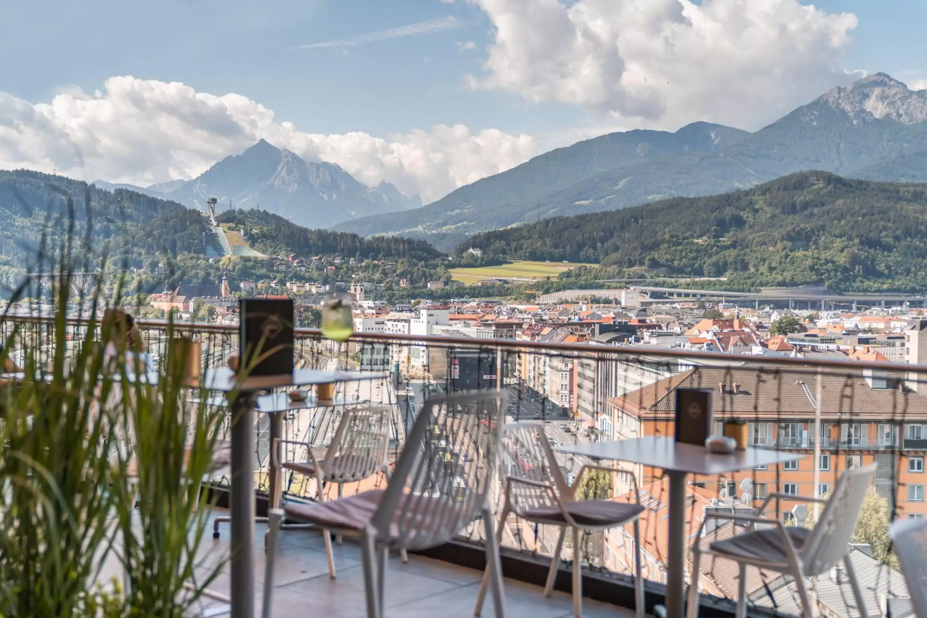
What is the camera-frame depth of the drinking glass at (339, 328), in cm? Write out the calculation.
Edges: (335, 297), (335, 369)
True span across the line of sight: about 29.0 cm
Span in pixels = 369 - 297 = 72 px
Focal length: about 840 px
Distance from the camera = focal length * true span / span in pixels = 840 * 29.0 / 72 = 338.3 cm
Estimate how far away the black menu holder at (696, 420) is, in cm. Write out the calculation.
Edges: (694, 388), (693, 444)
True span across the line of sight: about 21.4 cm
Span in pixels = sqrt((694 - 693)^2 + (444 - 388)^2) = 56 px
Distance from the camera = focal length * true span / span in pixels = 840 * 21.4 / 56 = 321.0 cm
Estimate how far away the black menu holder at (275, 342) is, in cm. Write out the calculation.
Edges: (266, 296), (266, 376)
True span across the line of sight: about 29.6 cm
Span in pixels = 376 - 296 = 80 px
Distance from the camera = focal length * true span / span in pixels = 840 * 29.6 / 80 = 310.8 cm
